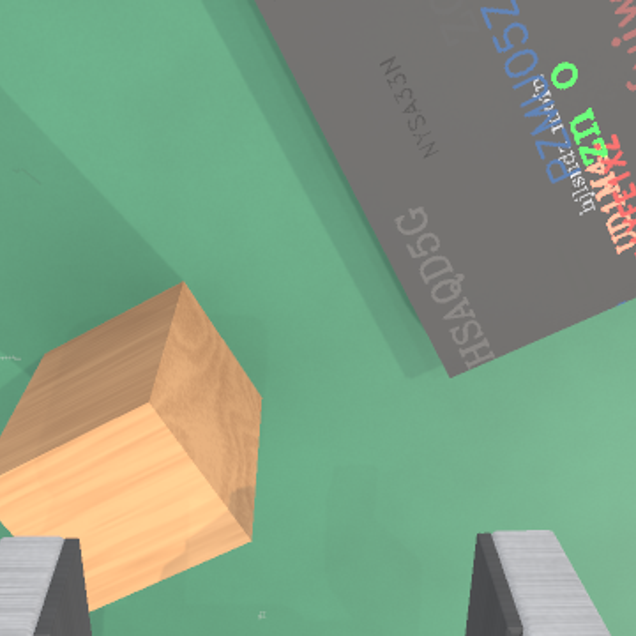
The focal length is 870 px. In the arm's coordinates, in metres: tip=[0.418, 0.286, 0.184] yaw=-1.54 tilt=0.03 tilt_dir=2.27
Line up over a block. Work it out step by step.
Block: pixel (133, 447)
Going straight down, the gripper lands at: (287, 296)
Gap right in the picture ≈ -0.027 m
Gap up in the picture ≈ -0.005 m
Picture right, in the arm's axes = (cos(yaw), sin(yaw)) = (cos(-1.54), sin(-1.54)) = (0.031, -1.000)
Picture up, in the arm's axes = (-sin(yaw), cos(yaw)) = (1.000, 0.031)
Move = gap right × picture right + gap up × picture up = -0.027 × (0.031, -1.000) + (-0.005) × (1.000, 0.031) = (-0.006, 0.027) m
New position = tip + move = (0.418, 0.286) + (-0.006, 0.027) = (0.412, 0.313) m
Distance to move = √((-0.006)² + 0.027²) = 0.028 m
Lined up to begin with (within 0.02 m)? 0.028 ≥ 0.02, so no
